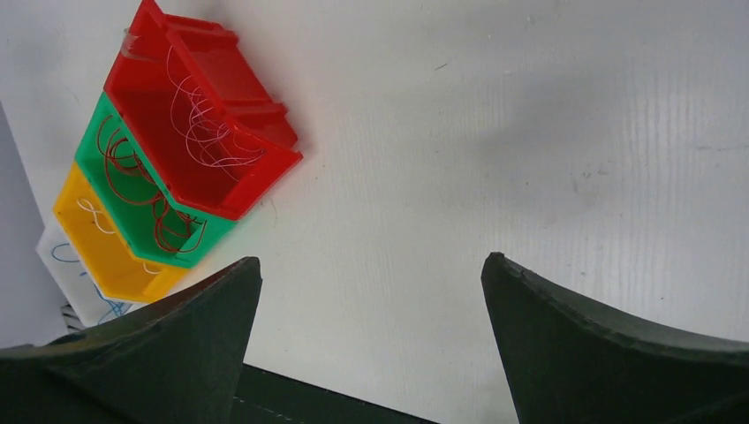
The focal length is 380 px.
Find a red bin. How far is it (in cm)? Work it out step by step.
Position in the image: (204, 118)
Opposite edges: (139, 145), (250, 69)
Size in the image = √((250 − 139)² + (145 − 69)²) = 135 px
Real size ≈ 13.2 cm
Distance from the camera = focal length × real size / size in the image = 380 × 13.2 / 135 = 37.2 cm
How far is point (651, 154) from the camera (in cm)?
24.5
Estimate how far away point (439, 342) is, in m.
0.367
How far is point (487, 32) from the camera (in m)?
0.271
